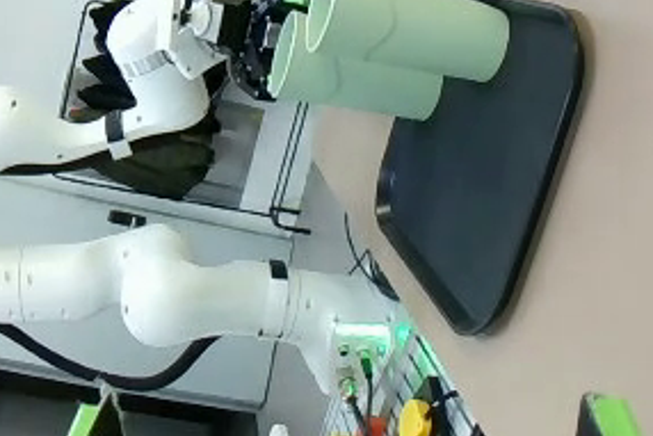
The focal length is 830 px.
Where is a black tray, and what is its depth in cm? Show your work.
Position in the image: (466, 179)
Edges: (427, 292), (526, 0)
Size in pixels = √((526 − 427)² + (292 − 0)²) = 308 px
Physical size ≈ 26.5 cm
Distance = focal length × physical size / size in pixels = 830 × 26.5 / 308 = 71.4 cm
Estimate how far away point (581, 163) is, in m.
0.55
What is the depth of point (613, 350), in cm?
46.7
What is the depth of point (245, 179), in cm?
466.6
